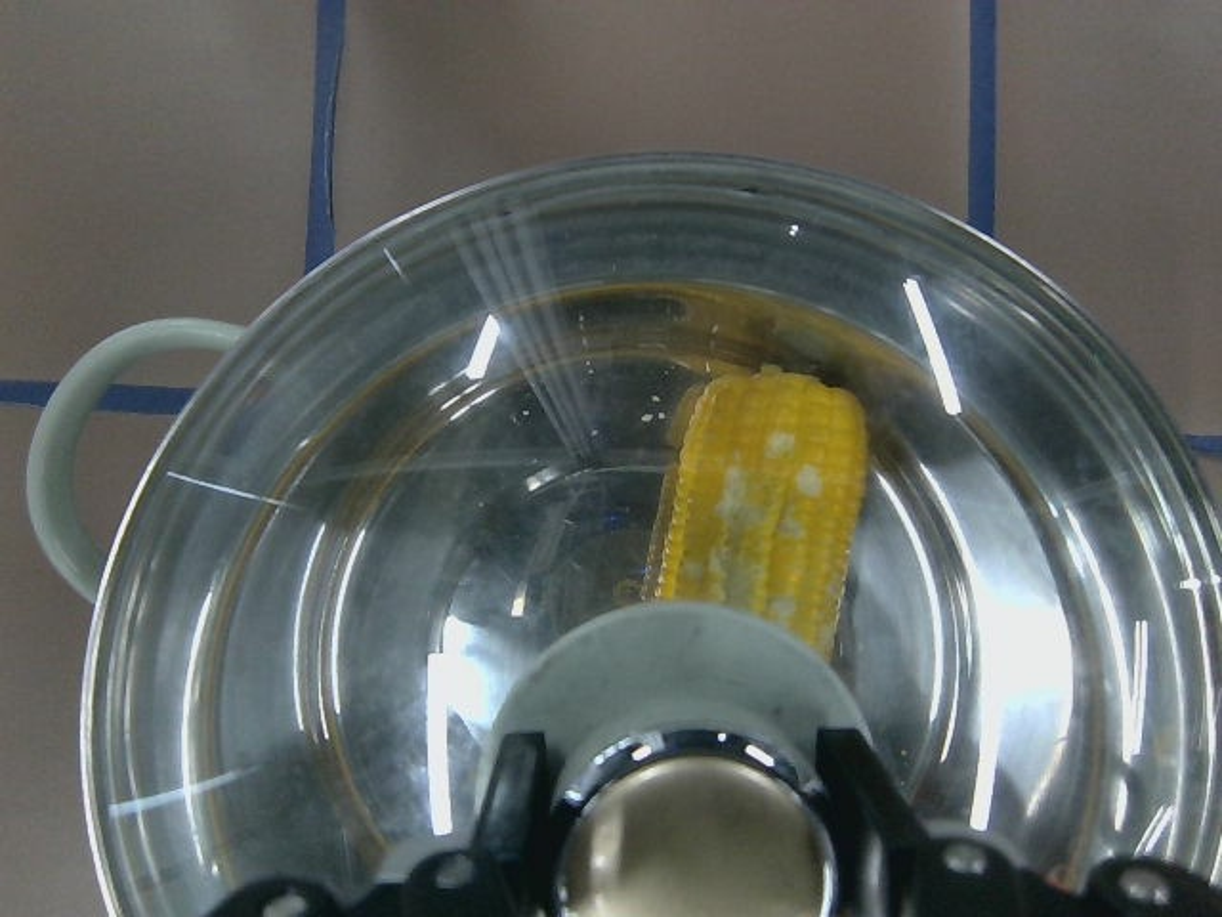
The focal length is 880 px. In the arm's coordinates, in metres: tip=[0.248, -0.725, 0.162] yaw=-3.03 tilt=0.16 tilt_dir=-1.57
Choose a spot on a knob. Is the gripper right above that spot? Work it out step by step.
Knob: pixel (697, 858)
Spot straight below the gripper: (682, 784)
Error right in the image ≈ -0.001 m
Error up in the image ≈ 0.000 m
Image right, in the arm's axes = (cos(yaw), sin(yaw)) = (cos(-3.03), sin(-3.03)) = (-0.994, -0.111)
Image up, in the arm's axes = (-sin(yaw), cos(yaw)) = (0.111, -0.994)
Move = error right × image right + error up × image up = -0.001 × (-0.994, -0.111) + 0.000 × (0.111, -0.994) = (0.001, 0.000) m
Target = tip + move = (0.248, -0.725) + (0.001, 0.000) = (0.249, -0.725) m
Distance to move = √(0.001² + 0.000²) = 0.001 m
Lined up (within 0.02 m)? 0.001 < 0.02, so yes
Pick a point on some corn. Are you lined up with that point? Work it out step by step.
Corn: pixel (766, 495)
Spot straight below the gripper: (682, 784)
Error right in the image ≈ 0.028 m
Error up in the image ≈ 0.053 m
Image right, in the arm's axes = (cos(yaw), sin(yaw)) = (cos(-3.03), sin(-3.03)) = (-0.994, -0.111)
Image up, in the arm's axes = (-sin(yaw), cos(yaw)) = (0.111, -0.994)
Move = error right × image right + error up × image up = 0.028 × (-0.994, -0.111) + 0.053 × (0.111, -0.994) = (-0.022, -0.056) m
Target = tip + move = (0.248, -0.725) + (-0.022, -0.056) = (0.226, -0.781) m
Distance to move = √((-0.022)² + (-0.056)²) = 0.060 m
Lined up (within 0.02 m)? 0.060 ≥ 0.02, so no
